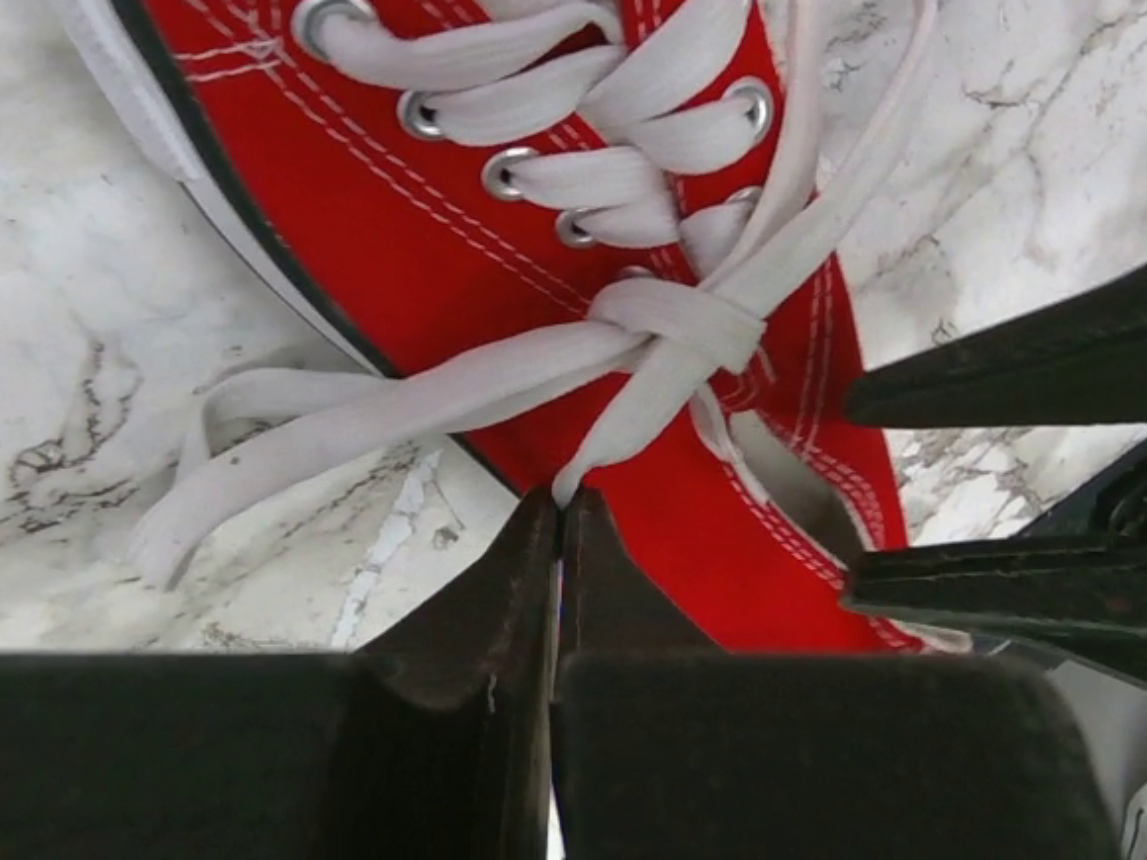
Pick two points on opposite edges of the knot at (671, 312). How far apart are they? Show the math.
Actual span ≈ 2.4 cm
Opposite edges: (606, 287), (755, 345)
Apparent span = √((755 − 606)² + (345 − 287)²) = 160 px
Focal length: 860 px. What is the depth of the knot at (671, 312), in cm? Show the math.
Depth = focal length × actual span ÷ apparent span = 860 × 2.4 ÷ 160 = 12.9 cm
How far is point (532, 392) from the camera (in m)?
0.129
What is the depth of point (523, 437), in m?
0.147
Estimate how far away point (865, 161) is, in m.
0.131
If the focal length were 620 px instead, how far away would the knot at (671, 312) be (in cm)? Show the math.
Depth = focal length × actual span ÷ apparent span = 620 × 2.4 ÷ 160 = 9.3 cm
